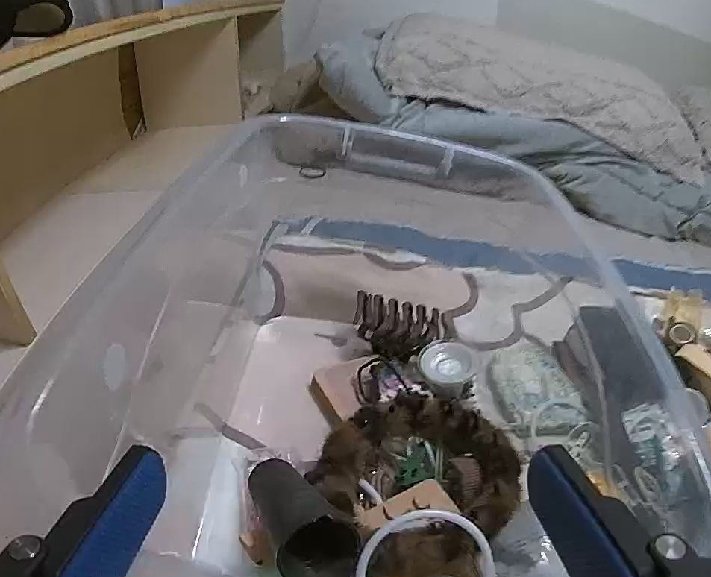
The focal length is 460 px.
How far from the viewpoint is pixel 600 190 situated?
729mm

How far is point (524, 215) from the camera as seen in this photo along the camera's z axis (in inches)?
14.58

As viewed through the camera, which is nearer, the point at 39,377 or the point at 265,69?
the point at 39,377

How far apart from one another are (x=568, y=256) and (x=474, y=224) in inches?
15.54

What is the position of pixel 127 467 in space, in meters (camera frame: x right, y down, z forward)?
(-0.053, 0.041, 0.091)

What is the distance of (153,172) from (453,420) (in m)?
0.660

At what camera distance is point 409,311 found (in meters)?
0.443

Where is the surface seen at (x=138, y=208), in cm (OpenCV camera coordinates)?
(-32.0, -12.3, 62.0)

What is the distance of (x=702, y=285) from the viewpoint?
1.840ft

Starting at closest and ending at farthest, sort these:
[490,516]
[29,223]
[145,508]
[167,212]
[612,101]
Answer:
[145,508] < [167,212] < [490,516] < [29,223] < [612,101]

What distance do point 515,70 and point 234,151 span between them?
0.681 meters

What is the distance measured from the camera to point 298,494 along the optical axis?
9.29 inches

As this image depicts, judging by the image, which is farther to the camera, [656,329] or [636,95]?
[636,95]

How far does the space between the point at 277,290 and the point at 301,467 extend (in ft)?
0.727

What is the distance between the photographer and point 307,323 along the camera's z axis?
1.549 feet

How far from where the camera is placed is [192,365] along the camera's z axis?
1.268 feet

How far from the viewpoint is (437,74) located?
2.461ft
